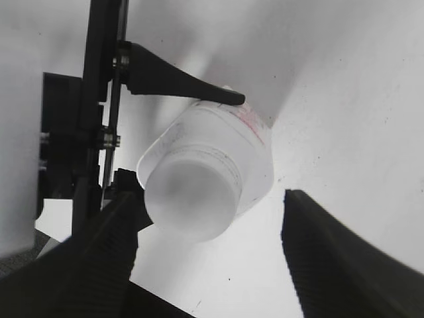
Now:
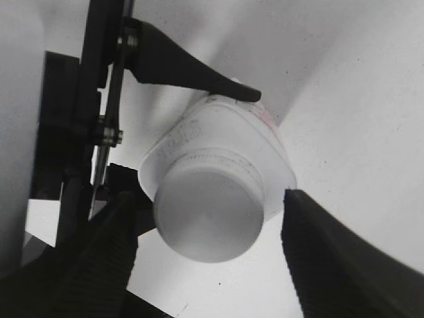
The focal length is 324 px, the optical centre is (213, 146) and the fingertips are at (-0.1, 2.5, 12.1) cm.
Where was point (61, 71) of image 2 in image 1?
[66, 89]
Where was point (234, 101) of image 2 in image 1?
[217, 104]
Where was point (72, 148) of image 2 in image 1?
[78, 151]
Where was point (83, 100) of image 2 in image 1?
[85, 112]
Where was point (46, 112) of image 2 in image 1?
[54, 123]
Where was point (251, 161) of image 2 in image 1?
[227, 154]
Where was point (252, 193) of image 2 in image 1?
[225, 180]
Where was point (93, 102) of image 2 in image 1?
[94, 113]
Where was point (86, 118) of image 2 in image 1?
[89, 127]
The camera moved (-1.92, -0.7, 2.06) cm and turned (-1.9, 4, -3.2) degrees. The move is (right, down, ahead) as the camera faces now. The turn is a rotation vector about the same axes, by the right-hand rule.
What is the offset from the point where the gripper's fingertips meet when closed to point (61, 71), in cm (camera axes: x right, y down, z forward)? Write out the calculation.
Match in image 1: (66, 89)
Lens distortion: small
With the camera's turn undone = (66, 89) rotated by (1.9, -4, 3.2) degrees = (41, 67)
Parallax in x = 41 - 61 = -20 px
Pixels from centre = 41 - 213 = -172 px
Depth = (focal length · move right - pixels from centre · move ahead) / parallax = (324 · (-1.92) - (-172) · 2.06) / (-20) = (-622.08 - (-354.32)) / (-20) = -267.76 / (-20) = 13.4 cm
Right of the camera = (x - centre x) · depth / focal length = (61 - 213) · 13.4 / 324 = -6.3 cm
Down from the camera = (y - centre y) · depth / focal length = (71 - 146) · 13.4 / 324 = -3.1 cm
Offset = (right, down, depth) - fingertips = (-6.3, -3.1, 13.4) - (-0.1, 2.5, 12.1) = (-6.2, -5.6, 1.3) cm
If I closed now, would that point be between the fingertips? no
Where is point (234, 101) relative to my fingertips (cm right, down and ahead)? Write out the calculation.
Match in image 1: (217, 104)
Lens distortion: small
With the camera's turn undone = (217, 104) rotated by (1.9, -4, 3.2) degrees = (197, 93)
Parallax in x = 197 - 234 = -37 px
Pixels from centre = 197 - 213 = -16 px
Depth = (focal length · move right - pixels from centre · move ahead) / parallax = (324 · (-1.92) - (-16) · 2.06) / (-37) = (-622.08 - (-32.96)) / (-37) = -589.12 / (-37) = 15.9 cm
Right of the camera = (x - centre x) · depth / focal length = (234 - 213) · 15.9 / 324 = 1.0 cm
Down from the camera = (y - centre y) · depth / focal length = (101 - 146) · 15.9 / 324 = -2.2 cm
Offset = (right, down, depth) - fingertips = (1.0, -2.2, 15.9) - (-0.1, 2.5, 12.1) = (1.1, -4.7, 3.8) cm
If I closed now, would that point be between the fingertips? no
